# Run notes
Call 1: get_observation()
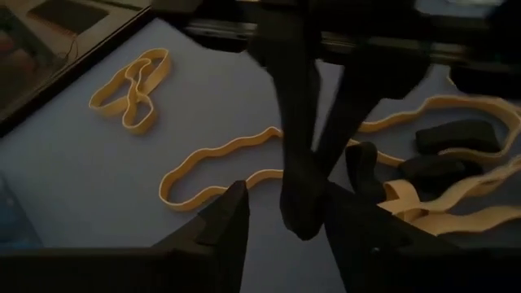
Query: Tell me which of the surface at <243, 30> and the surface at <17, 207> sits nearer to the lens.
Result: surface at <243, 30>
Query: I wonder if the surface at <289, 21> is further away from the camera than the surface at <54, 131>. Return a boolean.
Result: False
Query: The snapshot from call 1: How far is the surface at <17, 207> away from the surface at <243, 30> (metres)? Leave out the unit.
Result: 0.344
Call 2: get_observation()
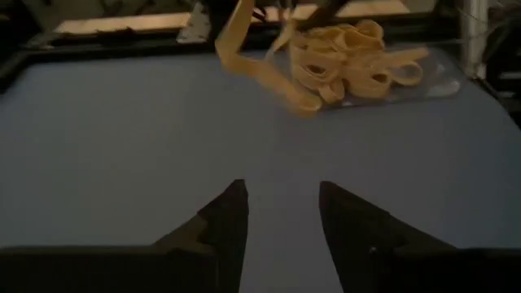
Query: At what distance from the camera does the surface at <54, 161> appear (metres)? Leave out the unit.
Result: 0.318
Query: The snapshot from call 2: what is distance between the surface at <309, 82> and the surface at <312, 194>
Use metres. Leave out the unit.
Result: 0.149
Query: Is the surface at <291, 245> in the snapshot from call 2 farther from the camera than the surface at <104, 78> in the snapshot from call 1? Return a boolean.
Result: False
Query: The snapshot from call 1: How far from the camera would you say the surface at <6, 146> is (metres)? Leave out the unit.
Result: 0.376
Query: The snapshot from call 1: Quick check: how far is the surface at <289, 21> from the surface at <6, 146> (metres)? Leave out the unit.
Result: 0.466
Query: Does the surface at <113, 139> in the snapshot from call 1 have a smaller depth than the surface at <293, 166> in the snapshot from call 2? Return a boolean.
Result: False
